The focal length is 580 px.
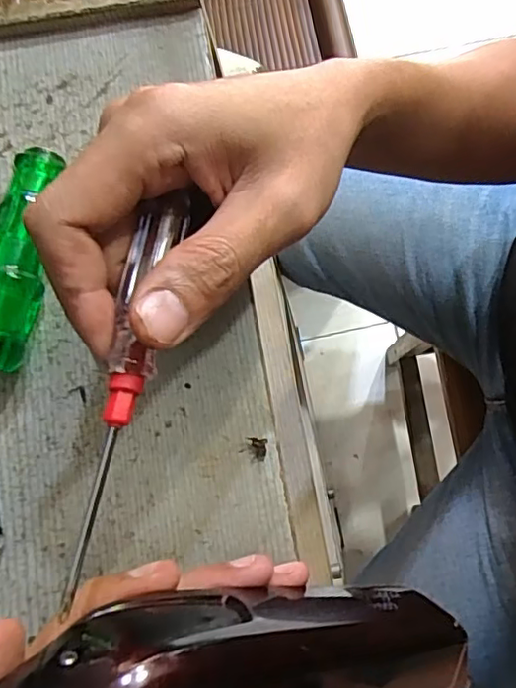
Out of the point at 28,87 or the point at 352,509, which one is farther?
the point at 352,509

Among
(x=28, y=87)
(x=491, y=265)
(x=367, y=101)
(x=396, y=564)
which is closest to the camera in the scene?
(x=367, y=101)

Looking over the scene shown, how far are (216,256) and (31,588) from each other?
0.152 m

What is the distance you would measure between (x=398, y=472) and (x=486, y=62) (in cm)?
88.9

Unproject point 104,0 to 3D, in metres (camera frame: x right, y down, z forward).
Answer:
(-0.070, -0.166, 0.277)

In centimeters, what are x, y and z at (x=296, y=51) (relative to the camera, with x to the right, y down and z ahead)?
(7.7, -51.5, 96.5)

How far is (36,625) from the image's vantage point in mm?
243

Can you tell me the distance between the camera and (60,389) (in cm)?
25.8

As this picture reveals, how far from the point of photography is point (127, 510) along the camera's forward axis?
24.7 cm

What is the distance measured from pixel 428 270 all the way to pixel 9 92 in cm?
40.6

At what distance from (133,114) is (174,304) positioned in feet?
0.197

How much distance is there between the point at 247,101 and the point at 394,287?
0.429m

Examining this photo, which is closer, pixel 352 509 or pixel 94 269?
pixel 94 269

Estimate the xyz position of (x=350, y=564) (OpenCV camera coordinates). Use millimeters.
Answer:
(182, 384, 1063)

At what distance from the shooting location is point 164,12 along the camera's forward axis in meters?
0.280

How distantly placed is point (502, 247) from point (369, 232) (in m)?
0.139

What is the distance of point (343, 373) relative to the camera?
114.3 cm

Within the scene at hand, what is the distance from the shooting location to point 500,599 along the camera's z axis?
0.506 meters

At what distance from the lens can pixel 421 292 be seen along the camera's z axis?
1.874ft

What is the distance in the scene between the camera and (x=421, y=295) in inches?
22.54

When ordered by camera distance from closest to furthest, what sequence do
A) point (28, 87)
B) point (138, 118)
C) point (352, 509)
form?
1. point (138, 118)
2. point (28, 87)
3. point (352, 509)

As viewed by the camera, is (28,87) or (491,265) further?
(491,265)

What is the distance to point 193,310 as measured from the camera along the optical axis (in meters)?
0.186
